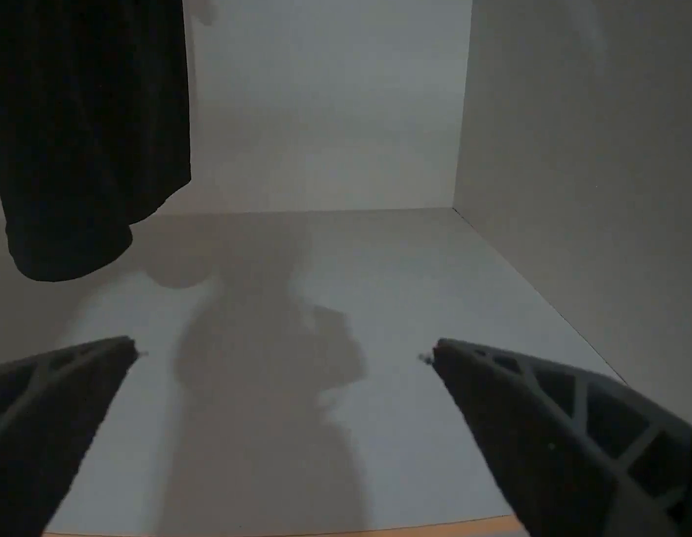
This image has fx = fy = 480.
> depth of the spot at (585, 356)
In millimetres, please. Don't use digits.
four hundred fifty-eight millimetres
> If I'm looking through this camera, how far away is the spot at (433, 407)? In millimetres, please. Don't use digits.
three hundred ninety-three millimetres
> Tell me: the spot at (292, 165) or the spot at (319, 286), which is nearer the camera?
the spot at (319, 286)
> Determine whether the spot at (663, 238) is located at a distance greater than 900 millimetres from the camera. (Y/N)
N
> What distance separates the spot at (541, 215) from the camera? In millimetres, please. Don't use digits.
five hundred thirty-eight millimetres
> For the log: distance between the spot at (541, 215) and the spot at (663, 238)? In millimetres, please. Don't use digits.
one hundred seventy-six millimetres
